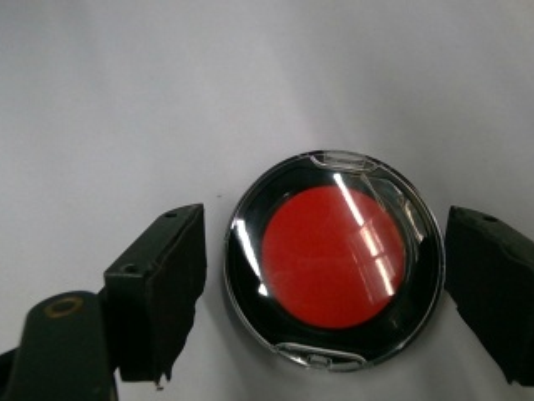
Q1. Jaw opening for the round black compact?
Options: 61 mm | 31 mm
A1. 61 mm

